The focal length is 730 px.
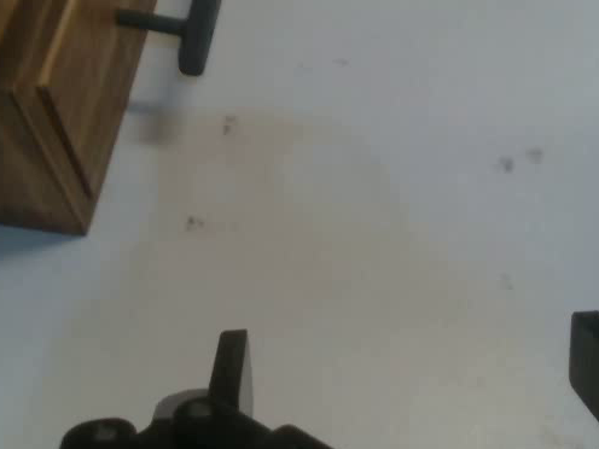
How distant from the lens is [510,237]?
0.445 m

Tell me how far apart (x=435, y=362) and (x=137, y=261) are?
7.02 inches

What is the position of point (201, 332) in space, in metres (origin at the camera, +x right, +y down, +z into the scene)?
(-0.055, 0.060, 0.405)

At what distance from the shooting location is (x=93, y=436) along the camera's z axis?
118 millimetres

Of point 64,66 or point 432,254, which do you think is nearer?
point 64,66

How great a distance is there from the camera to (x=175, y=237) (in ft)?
1.415

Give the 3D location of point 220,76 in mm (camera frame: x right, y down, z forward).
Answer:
(-53, -100, 489)

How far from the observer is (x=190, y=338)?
0.403 m

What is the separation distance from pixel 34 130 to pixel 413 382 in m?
0.234

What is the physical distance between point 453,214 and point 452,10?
0.545ft

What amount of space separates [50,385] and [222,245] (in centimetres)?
12.2

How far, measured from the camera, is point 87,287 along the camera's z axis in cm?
41.3

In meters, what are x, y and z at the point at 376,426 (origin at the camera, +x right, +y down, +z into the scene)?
(0.040, 0.107, 0.388)

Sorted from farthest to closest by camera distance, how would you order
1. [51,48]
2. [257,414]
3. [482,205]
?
[482,205]
[257,414]
[51,48]

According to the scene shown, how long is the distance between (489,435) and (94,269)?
235mm

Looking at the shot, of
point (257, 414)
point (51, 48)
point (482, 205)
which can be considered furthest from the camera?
point (482, 205)

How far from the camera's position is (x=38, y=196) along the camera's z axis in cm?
38.9

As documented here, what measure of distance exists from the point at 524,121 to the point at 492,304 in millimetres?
134

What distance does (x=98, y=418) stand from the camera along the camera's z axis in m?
0.379

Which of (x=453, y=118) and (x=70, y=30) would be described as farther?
(x=453, y=118)

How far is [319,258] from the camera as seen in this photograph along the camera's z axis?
0.431m

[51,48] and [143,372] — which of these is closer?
[51,48]

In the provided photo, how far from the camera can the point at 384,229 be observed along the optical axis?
1.450ft
